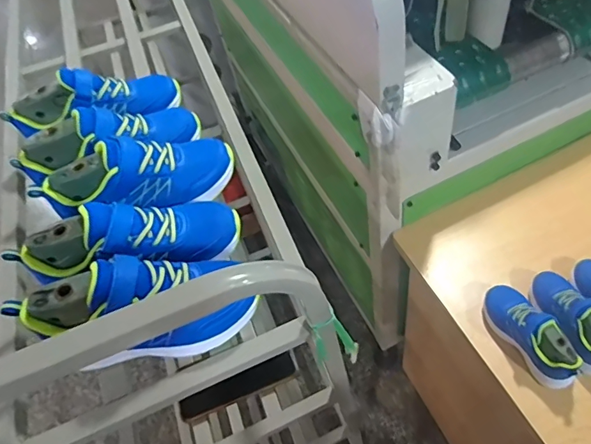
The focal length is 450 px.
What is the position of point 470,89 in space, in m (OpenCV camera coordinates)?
(0.292, -0.220, 0.711)

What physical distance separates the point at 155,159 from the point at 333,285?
1186 mm

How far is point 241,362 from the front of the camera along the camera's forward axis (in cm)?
42.8

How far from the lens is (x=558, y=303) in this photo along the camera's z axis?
2.121 feet

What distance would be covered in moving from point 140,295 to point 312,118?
60.1 cm

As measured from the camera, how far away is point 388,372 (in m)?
1.39

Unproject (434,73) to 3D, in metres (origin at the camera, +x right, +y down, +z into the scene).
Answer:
(0.210, -0.223, 0.647)

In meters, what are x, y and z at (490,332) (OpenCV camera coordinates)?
(0.317, 0.179, 0.695)

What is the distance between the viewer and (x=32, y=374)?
31.8 cm

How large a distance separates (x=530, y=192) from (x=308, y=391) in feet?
1.96

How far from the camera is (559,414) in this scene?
0.61 metres

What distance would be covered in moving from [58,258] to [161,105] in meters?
0.25

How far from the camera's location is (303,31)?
758 millimetres

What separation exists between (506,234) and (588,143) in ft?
1.01

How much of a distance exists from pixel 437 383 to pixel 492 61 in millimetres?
787

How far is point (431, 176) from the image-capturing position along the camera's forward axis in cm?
75.1

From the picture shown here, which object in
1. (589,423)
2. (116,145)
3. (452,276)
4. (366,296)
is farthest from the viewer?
(366,296)

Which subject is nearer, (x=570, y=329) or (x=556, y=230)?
(x=570, y=329)

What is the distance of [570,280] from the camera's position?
70.9cm

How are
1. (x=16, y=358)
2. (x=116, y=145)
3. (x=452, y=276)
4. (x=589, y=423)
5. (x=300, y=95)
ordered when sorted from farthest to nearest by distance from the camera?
1. (x=300, y=95)
2. (x=452, y=276)
3. (x=589, y=423)
4. (x=116, y=145)
5. (x=16, y=358)

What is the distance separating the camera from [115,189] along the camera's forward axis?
472 mm

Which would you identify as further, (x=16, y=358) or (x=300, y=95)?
(x=300, y=95)

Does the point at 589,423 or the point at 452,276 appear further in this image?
the point at 452,276
